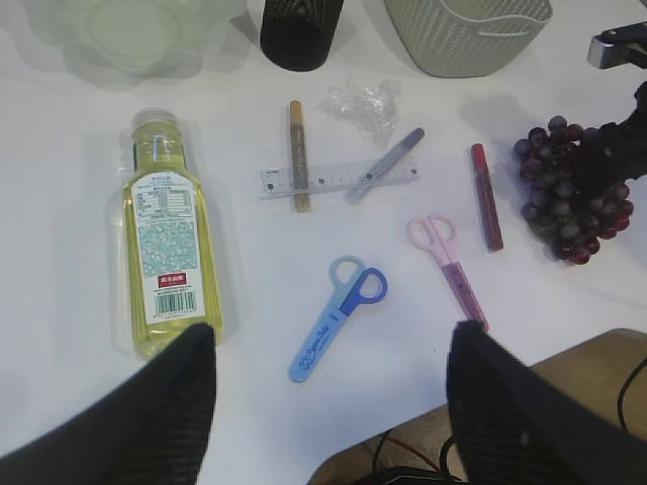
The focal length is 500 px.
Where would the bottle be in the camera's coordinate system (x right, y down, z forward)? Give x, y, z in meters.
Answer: [-0.104, 0.031, 0.343]
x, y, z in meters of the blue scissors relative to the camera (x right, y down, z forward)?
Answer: [0.020, 0.062, 0.425]
